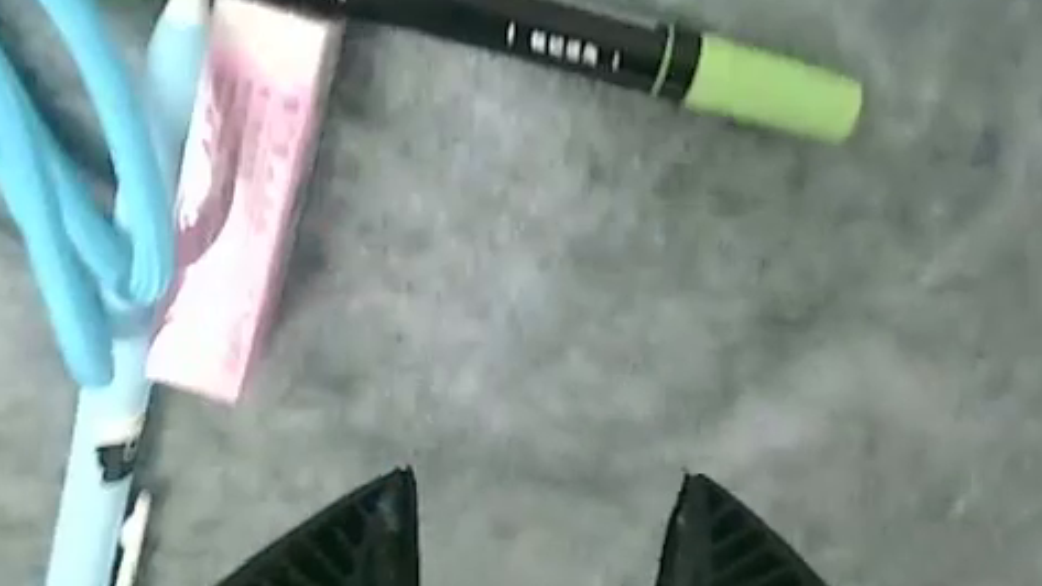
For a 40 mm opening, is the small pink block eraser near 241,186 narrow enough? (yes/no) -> yes
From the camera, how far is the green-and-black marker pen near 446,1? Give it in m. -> 0.154 m
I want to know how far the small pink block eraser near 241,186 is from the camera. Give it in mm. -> 162 mm
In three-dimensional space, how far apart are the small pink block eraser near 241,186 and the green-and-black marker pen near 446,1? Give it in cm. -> 4.4 cm
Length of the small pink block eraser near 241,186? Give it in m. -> 0.066 m
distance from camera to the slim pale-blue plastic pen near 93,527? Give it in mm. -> 191 mm
